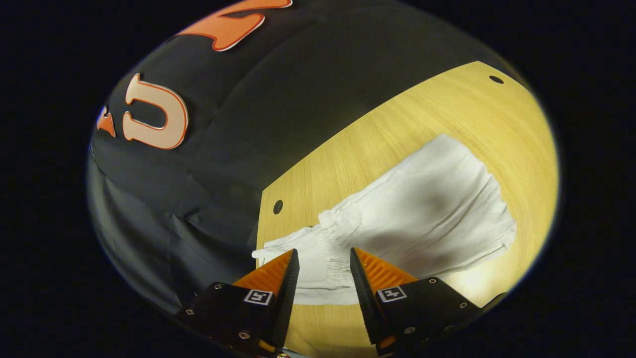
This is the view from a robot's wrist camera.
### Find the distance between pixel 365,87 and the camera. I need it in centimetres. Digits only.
29.6

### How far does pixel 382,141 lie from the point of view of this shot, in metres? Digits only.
0.345

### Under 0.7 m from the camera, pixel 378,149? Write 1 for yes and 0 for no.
1

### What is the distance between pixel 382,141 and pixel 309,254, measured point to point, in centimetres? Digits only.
34.0

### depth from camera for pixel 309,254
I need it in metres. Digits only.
0.318

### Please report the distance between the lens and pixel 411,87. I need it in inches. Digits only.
12.2

